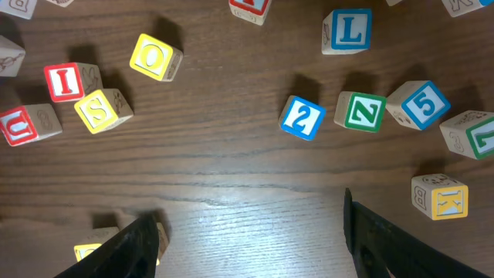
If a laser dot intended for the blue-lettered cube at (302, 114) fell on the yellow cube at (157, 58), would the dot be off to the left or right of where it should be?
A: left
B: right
A
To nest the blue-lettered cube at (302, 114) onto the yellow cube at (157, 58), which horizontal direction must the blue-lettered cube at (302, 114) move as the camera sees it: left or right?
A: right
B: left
B
